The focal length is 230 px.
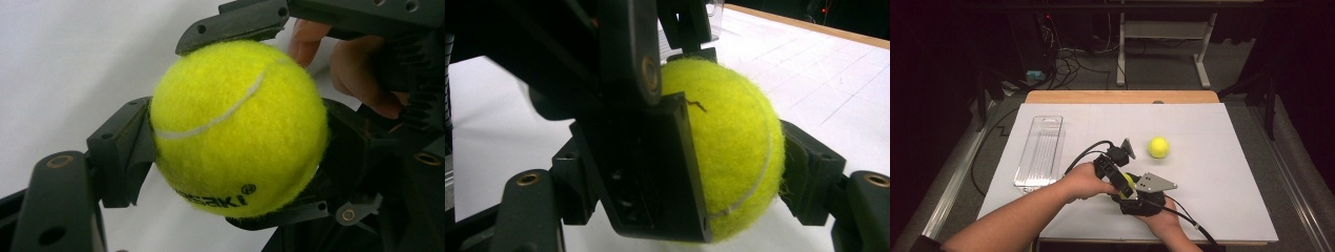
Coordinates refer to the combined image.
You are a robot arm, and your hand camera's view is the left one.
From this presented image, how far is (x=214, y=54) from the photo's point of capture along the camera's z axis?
3.22 inches

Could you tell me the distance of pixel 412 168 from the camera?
0.219ft

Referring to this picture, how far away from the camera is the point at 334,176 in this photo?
92mm

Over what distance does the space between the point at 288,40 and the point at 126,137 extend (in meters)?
0.148

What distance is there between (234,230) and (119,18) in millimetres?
179

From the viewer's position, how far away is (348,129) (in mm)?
83

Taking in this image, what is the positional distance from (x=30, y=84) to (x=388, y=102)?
217mm

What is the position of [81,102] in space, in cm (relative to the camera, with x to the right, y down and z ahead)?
(-9.0, -1.5, 14.4)

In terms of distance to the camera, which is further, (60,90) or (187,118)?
(60,90)

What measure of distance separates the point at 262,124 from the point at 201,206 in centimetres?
4.0

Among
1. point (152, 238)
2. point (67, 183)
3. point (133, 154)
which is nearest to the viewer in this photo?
point (67, 183)

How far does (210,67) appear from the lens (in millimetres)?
79

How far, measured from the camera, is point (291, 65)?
0.272 ft

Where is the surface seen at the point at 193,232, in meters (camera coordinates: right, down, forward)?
(-0.022, 0.085, 0.179)

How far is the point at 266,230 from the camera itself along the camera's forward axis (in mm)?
199

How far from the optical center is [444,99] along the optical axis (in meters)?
0.091

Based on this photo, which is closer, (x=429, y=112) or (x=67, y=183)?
(x=67, y=183)
